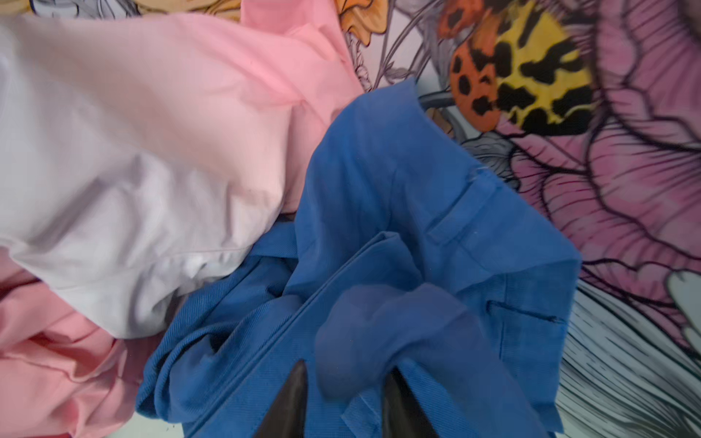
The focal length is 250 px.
Q1. What's the distance between point <512, 162> and point <262, 275>, in mm?
A1. approximately 200 mm

Q2. From where this photo was taken, how far away is point <512, 162>, in mm?
A2. approximately 153 mm

Q3. distance from camera to point <574, 124>, in mm?
A3. approximately 118 mm

Q4. Depth check: which is nearer the camera, point <459, 258> or point <262, 275>?
A4. point <459, 258>

Q5. How far off is point <403, 175> from whoever took this picture, in mm?
A5. approximately 167 mm

Q6. Guess how far point <236, 406> is from the lens. Measure in mm.
A6. approximately 140 mm

